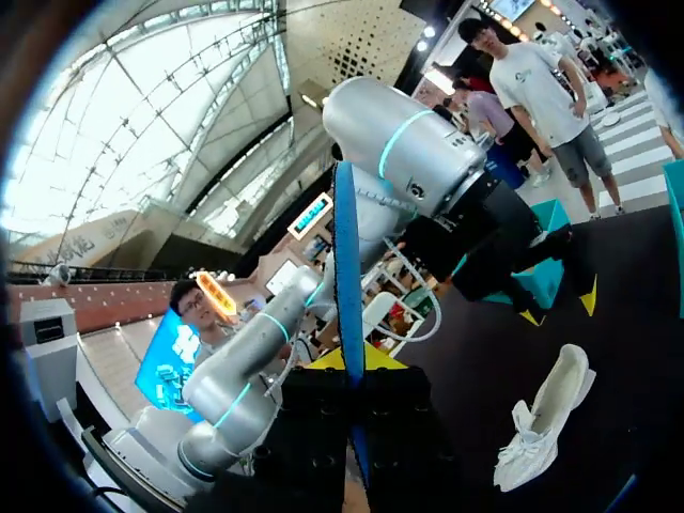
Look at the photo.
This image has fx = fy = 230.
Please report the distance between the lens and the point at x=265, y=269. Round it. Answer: Roughly 281 inches.
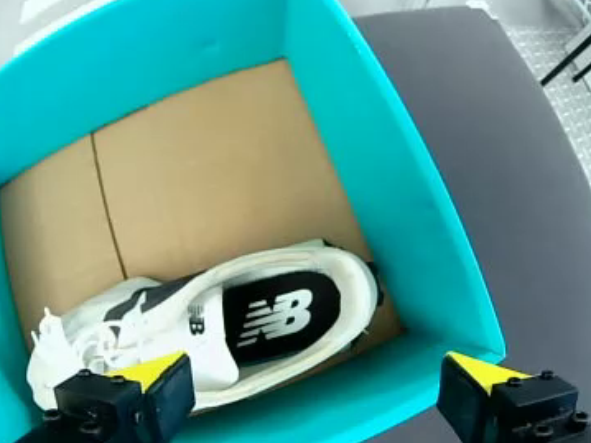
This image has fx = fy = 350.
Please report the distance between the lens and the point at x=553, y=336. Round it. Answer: Roughly 11 inches.
